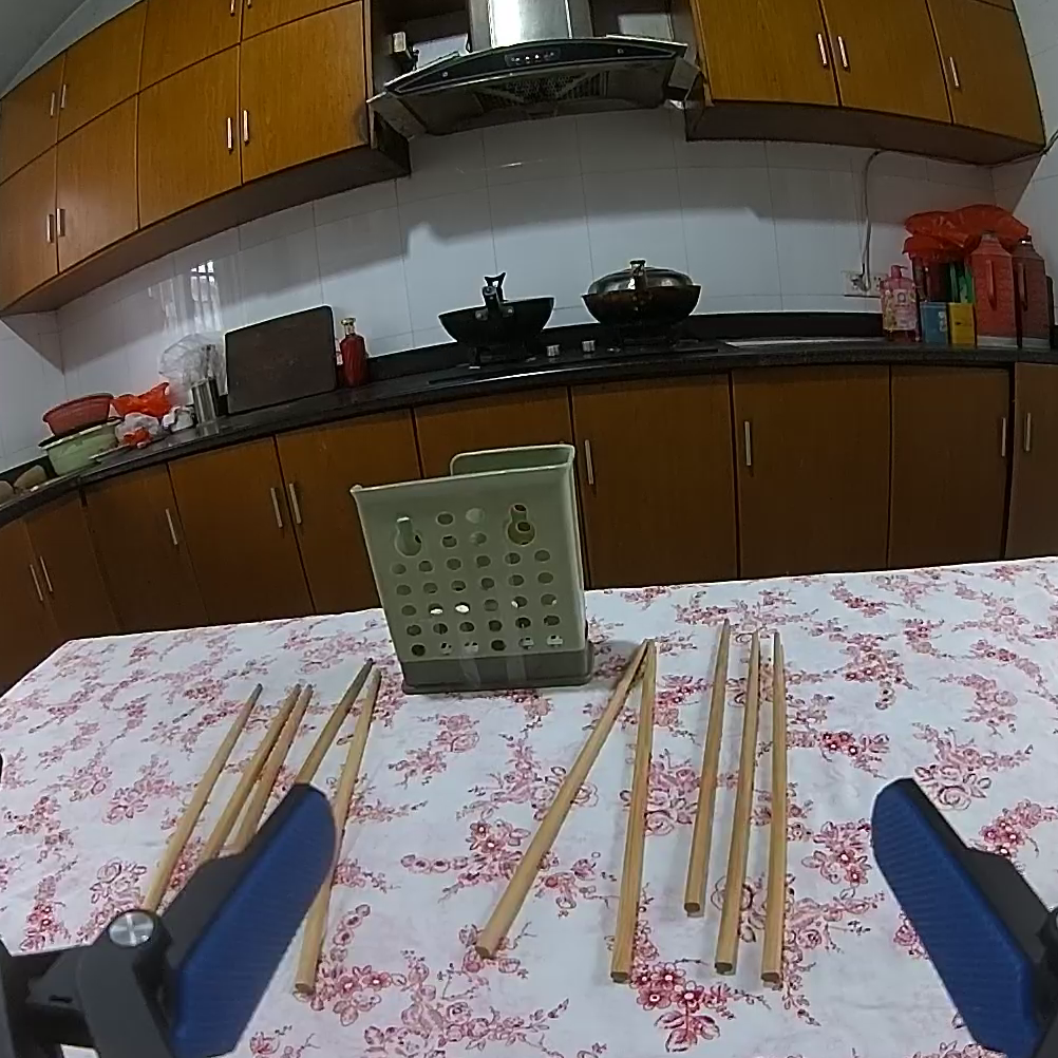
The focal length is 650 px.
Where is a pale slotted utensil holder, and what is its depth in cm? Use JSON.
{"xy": [476, 563], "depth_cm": 37.6}
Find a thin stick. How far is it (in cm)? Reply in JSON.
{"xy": [541, 844], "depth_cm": 28.0}
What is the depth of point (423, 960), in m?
0.222
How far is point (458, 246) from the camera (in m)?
1.750
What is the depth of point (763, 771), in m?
0.314
